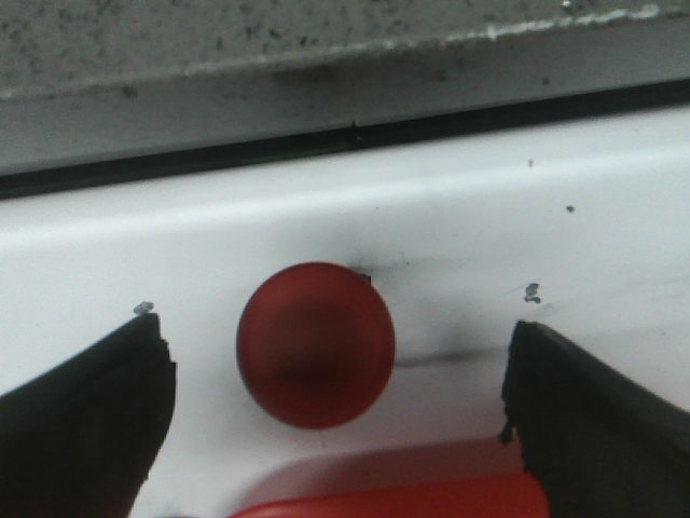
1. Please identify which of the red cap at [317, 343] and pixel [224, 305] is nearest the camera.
The red cap at [317, 343] is closer to the camera.
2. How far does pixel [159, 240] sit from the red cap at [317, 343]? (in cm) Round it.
Approximately 11 cm.
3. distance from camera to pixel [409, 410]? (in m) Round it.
About 0.19 m.
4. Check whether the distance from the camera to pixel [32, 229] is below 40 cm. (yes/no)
yes
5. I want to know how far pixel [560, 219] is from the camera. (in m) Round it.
About 0.20 m from the camera.
